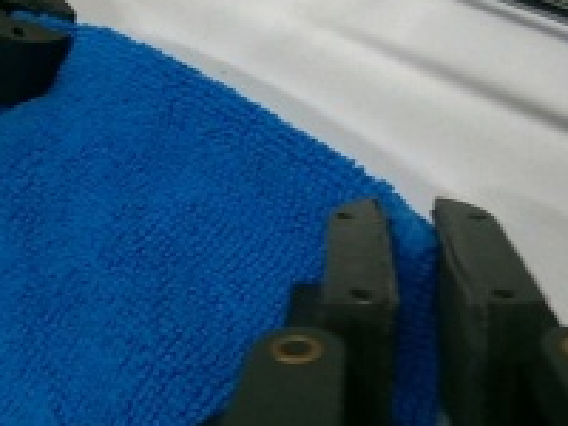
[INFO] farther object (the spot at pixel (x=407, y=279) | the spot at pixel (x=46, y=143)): spot at pixel (x=46, y=143)
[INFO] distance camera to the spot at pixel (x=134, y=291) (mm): 110
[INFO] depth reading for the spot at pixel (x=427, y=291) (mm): 90
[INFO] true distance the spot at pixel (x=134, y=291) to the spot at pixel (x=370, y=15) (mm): 89
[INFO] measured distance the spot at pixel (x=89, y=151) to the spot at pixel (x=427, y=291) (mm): 87
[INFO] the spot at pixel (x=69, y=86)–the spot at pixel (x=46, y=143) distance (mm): 20
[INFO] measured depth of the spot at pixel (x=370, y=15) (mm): 152
